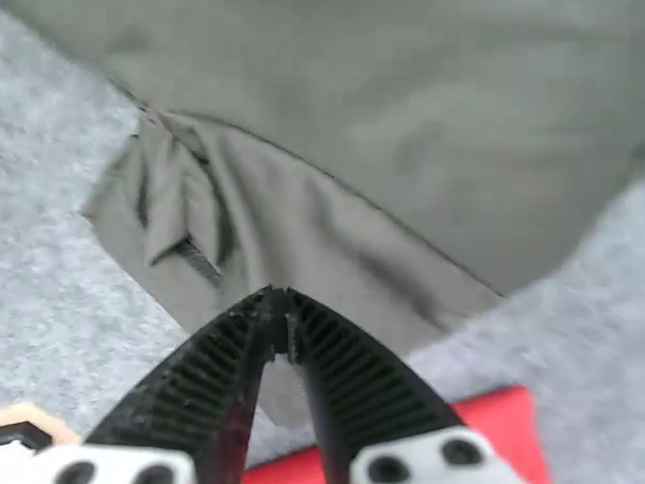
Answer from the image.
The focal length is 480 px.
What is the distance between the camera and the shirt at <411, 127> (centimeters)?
15.9 centimeters
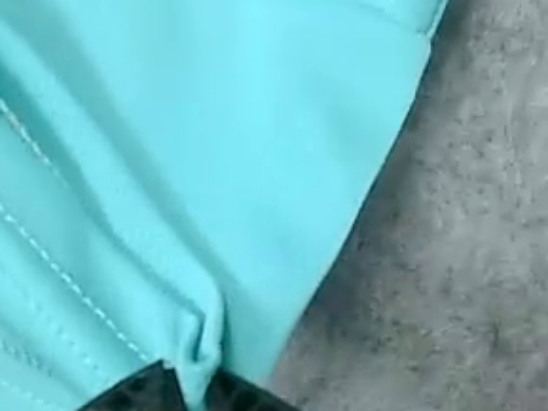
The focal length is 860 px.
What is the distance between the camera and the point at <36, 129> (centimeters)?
15.6 centimeters
